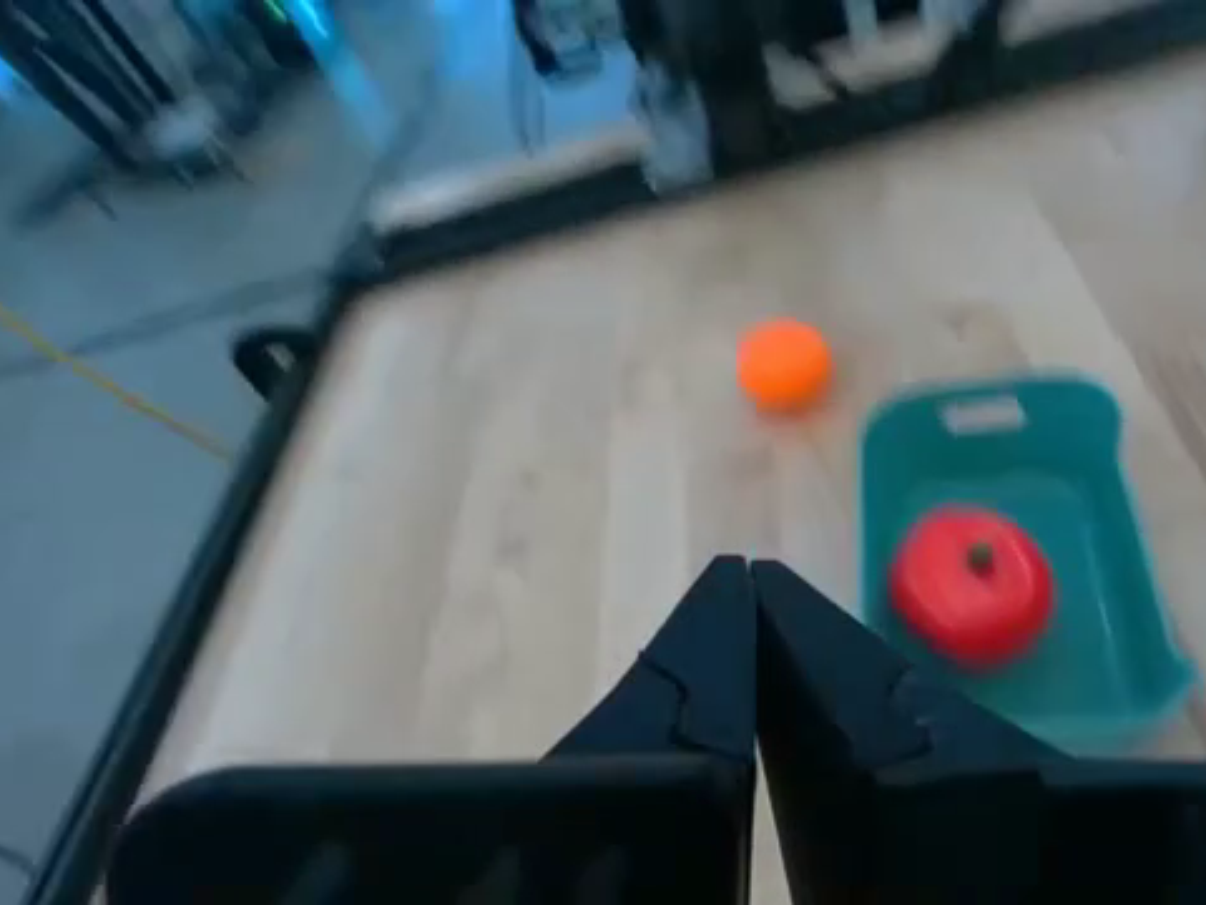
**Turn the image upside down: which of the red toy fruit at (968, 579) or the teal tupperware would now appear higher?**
the red toy fruit

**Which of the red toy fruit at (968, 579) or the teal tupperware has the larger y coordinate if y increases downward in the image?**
the red toy fruit

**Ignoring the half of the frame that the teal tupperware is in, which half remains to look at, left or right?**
left

